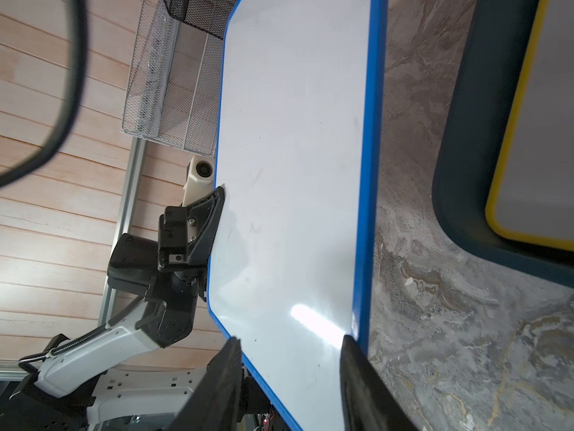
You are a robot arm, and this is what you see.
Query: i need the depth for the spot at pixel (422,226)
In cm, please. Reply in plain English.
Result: I'd say 27.6 centimeters.
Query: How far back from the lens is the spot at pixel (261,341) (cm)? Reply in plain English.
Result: 16.4 centimeters.
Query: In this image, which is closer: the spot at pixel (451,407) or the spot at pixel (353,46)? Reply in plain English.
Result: The spot at pixel (353,46) is closer to the camera.
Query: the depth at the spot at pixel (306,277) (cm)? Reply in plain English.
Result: 12.7 centimeters.
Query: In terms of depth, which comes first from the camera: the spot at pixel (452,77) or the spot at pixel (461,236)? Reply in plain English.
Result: That would be the spot at pixel (461,236).
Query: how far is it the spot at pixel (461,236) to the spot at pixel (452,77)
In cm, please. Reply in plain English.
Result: About 21.7 centimeters apart.
